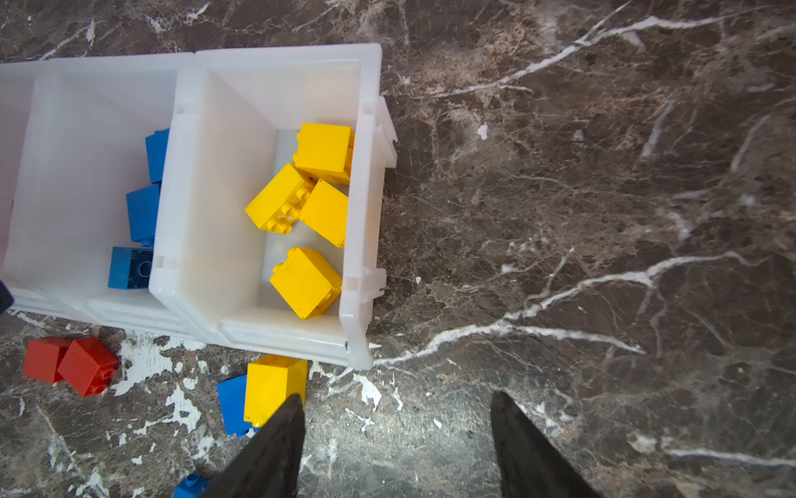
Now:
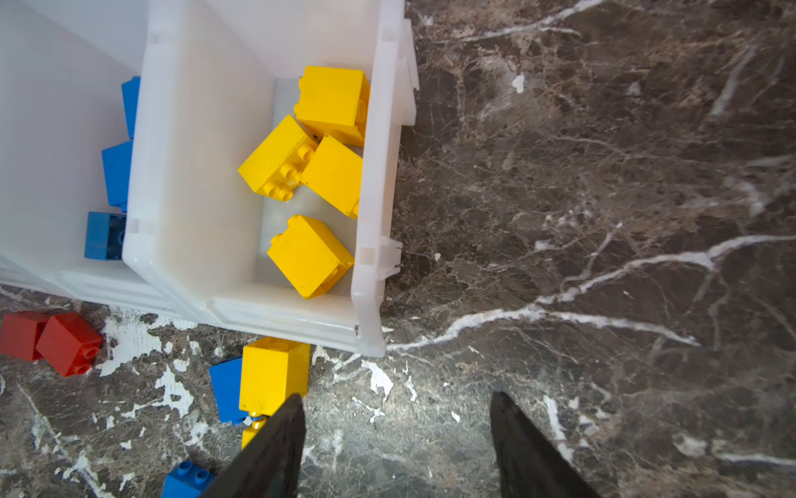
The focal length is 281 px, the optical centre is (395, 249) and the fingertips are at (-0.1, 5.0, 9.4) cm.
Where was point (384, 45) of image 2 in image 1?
[364, 117]
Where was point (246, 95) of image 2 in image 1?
[252, 146]
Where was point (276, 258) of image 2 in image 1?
[277, 284]
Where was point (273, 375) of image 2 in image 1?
[274, 388]
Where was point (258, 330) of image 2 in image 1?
[261, 349]
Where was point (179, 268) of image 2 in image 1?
[195, 296]
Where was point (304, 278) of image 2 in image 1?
[301, 301]
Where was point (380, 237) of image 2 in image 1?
[363, 267]
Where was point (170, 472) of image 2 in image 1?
[178, 485]
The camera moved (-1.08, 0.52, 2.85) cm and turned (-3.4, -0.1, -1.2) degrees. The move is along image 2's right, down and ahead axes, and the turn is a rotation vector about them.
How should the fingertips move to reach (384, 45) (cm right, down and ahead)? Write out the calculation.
In image 1: (364, 117)
Lens distortion: small
Corrected for the turn = (364, 117) rotated by (3.4, 0.1, 1.2) degrees = (367, 95)
Shift in y = 95 - 45 = 50 px
Pixels from centre = 95 - 249 = -154 px
Depth = (focal length * move down - pixels from centre * move ahead) / shift = (281 * 0.52 - (-154) * 2.85) / 50 = (146.12 - (-438.9)) / 50 = 585.02 / 50 = 11.7 cm
Right of the camera: about -0.5 cm
Down from the camera: about -8.0 cm
Offset = (right, down, depth) - fingertips = (-0.5, -8.0, 11.7) - (-0.1, 5.0, 9.4) = (-0.4, -13.0, 2.3) cm
Between the fingers? no
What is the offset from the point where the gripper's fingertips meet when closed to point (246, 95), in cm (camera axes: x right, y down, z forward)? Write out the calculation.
In image 1: (252, 146)
Lens distortion: small
Corrected for the turn = (252, 146) rotated by (3.4, 0.1, 1.2) degrees = (252, 124)
Shift in y = 124 - 95 = 29 px
Pixels from centre = 124 - 249 = -125 px
Depth = (focal length * move down - pixels from centre * move ahead) / shift = (281 * 0.52 - (-125) * 2.85) / 29 = (146.12 - (-356.25)) / 29 = 502.37 / 29 = 17.3 cm
Right of the camera: about -9.3 cm
Down from the camera: about -8.9 cm
Offset = (right, down, depth) - fingertips = (-9.3, -8.9, 17.3) - (-0.1, 5.0, 9.4) = (-9.2, -13.9, 7.9) cm
Between the fingers? no
